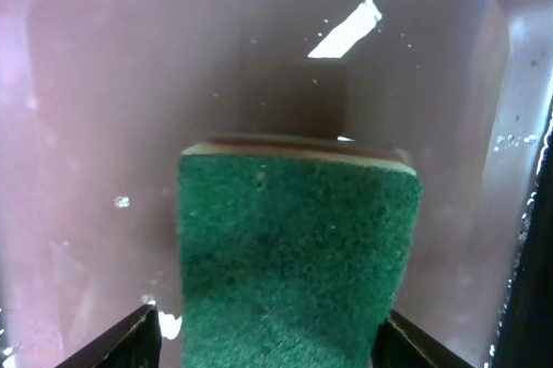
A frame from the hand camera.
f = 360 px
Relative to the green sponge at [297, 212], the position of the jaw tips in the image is lower.
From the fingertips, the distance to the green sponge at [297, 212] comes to 36 millimeters.
